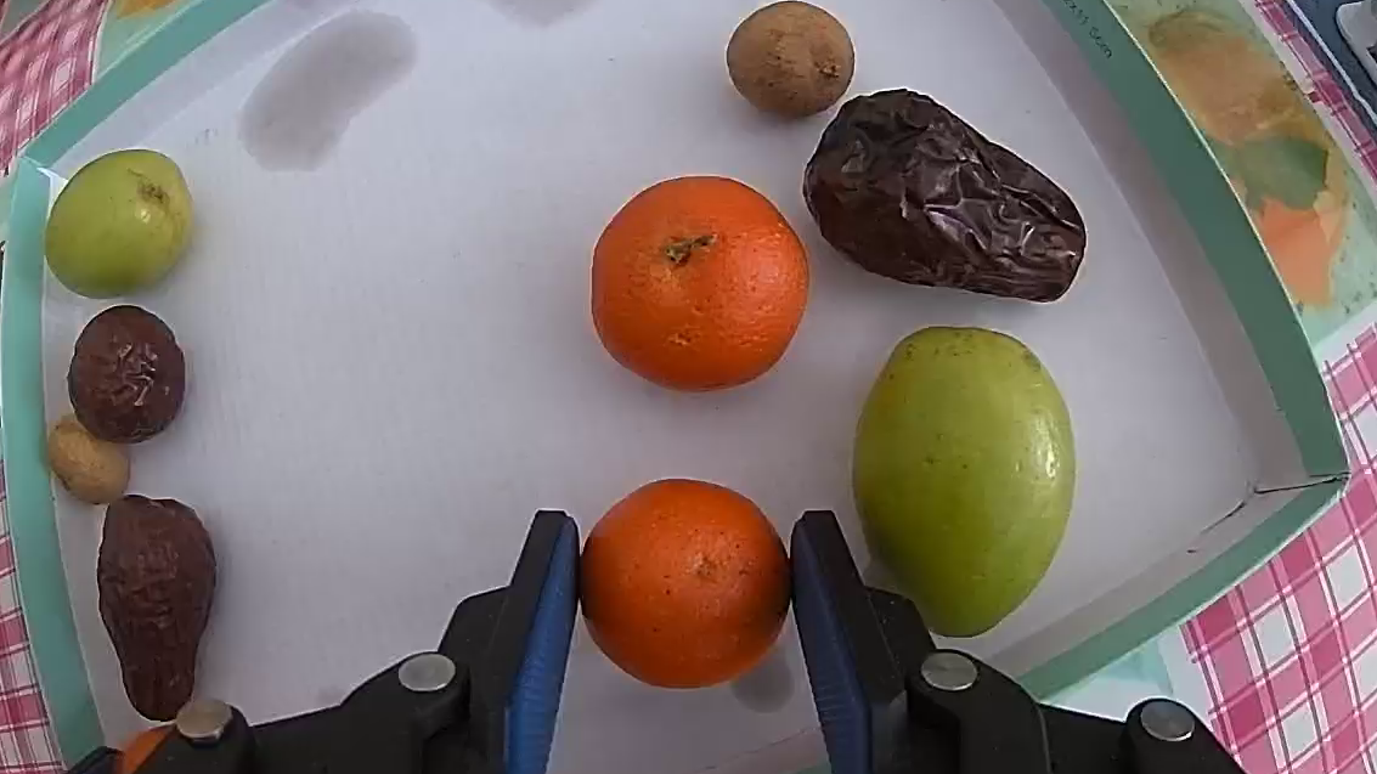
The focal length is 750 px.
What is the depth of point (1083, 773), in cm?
6.4
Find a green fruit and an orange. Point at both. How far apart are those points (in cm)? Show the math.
Green fruit: pixel (968, 425), depth ≈ 10.6 cm
Orange: pixel (697, 271), depth ≈ 12.0 cm
Gap in the image plane ≈ 4.7 cm
Depth gap = 12.0 - 10.6 = 1.4 cm
Total distance = √(gap in the image plane² + depth gap²) = √(4.7² + 1.4²) = 4.9 cm
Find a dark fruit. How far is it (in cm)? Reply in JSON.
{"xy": [157, 557], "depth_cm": 12.9}
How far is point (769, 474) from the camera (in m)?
0.142
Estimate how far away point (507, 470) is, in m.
0.150
